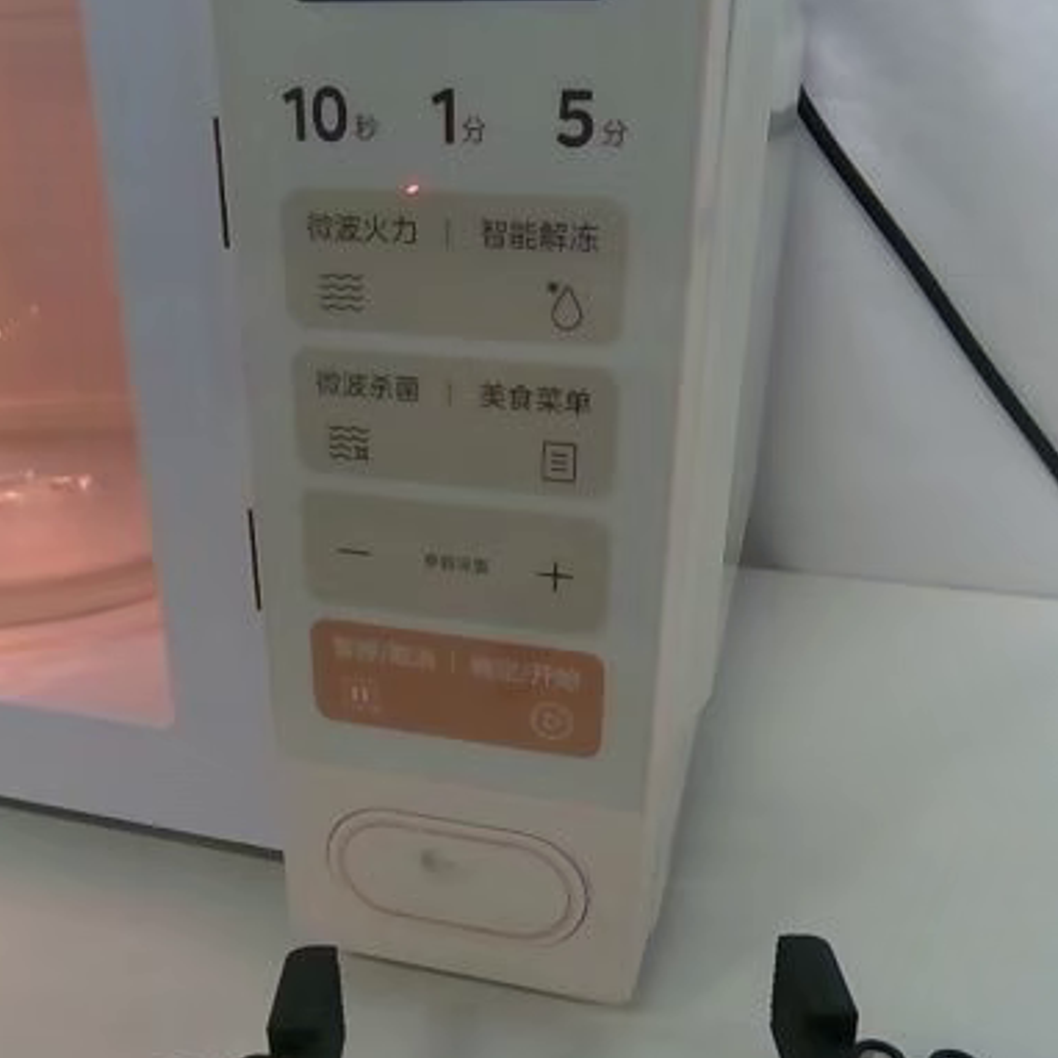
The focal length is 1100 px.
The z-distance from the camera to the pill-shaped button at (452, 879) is 9 in.
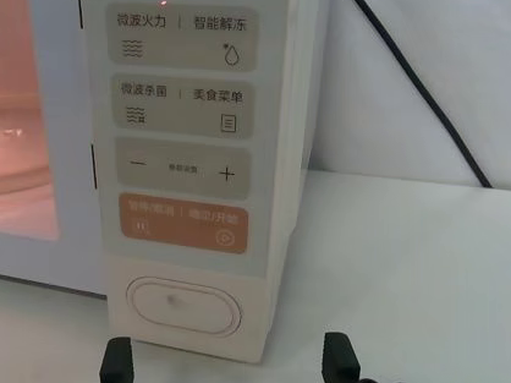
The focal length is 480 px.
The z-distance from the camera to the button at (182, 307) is 9 in.
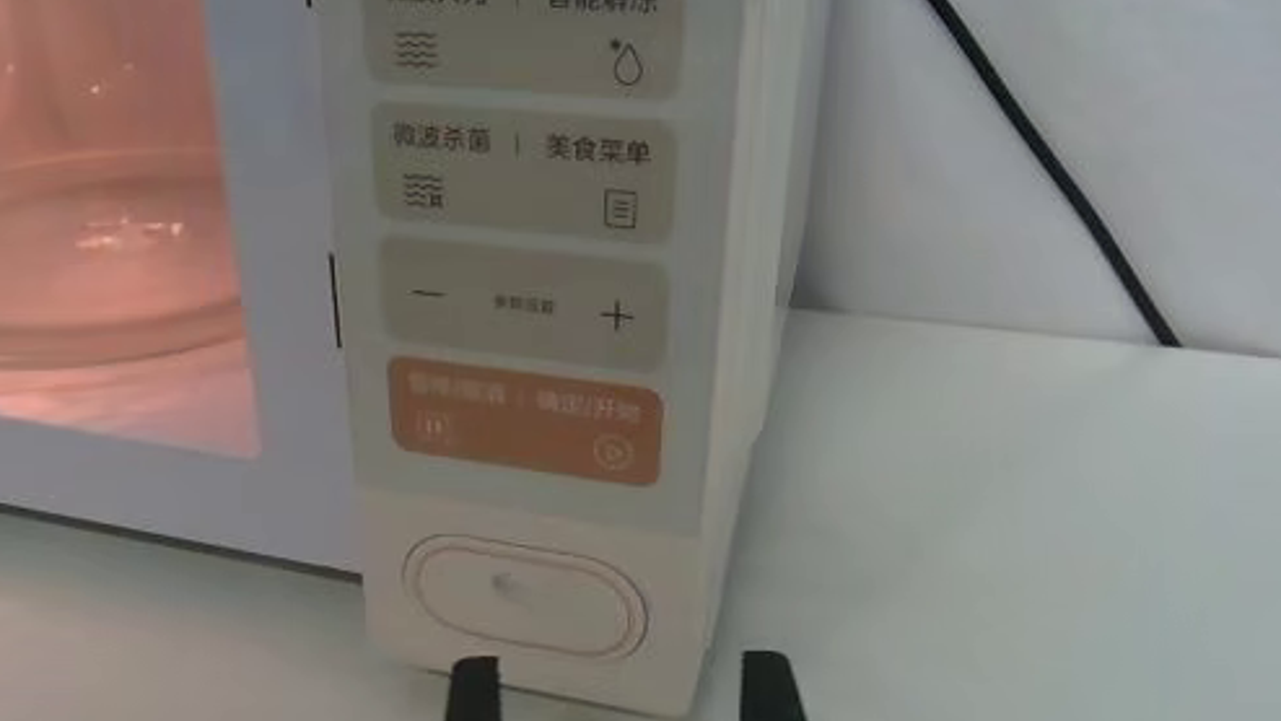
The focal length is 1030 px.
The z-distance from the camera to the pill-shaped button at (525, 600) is 9 in.
